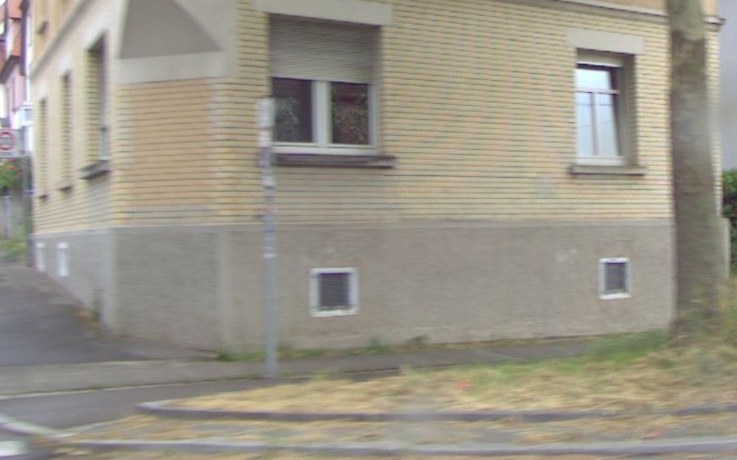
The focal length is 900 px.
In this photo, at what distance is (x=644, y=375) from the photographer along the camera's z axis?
7098mm

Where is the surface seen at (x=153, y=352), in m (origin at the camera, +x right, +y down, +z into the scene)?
(-2.59, 1.43, 11.18)

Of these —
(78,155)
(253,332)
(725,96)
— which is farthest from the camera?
(725,96)

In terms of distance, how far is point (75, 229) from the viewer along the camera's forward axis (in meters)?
14.2

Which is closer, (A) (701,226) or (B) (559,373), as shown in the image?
(B) (559,373)

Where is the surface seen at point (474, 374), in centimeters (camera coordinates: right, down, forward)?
(89, 115, 742)

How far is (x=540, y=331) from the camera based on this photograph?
1344 centimetres

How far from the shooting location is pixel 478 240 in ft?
43.0

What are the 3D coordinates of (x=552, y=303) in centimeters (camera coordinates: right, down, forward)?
(286, 109, 1378)

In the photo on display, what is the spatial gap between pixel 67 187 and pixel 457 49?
23.1 feet

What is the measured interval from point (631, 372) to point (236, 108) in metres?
6.35

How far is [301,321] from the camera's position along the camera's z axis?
39.1ft

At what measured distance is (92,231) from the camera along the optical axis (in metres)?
12.9

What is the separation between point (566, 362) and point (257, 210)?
5352 millimetres

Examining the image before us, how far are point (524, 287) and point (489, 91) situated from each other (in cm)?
288

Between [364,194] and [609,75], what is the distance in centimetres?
740

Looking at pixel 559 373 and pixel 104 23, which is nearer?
pixel 559 373

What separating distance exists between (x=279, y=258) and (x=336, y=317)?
111 cm

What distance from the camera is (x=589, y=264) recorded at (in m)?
14.0

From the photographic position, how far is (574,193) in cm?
1403

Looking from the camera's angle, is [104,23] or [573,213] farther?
[573,213]

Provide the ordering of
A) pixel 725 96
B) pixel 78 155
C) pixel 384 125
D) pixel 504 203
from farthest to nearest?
pixel 725 96
pixel 78 155
pixel 504 203
pixel 384 125

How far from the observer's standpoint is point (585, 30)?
14.1 metres
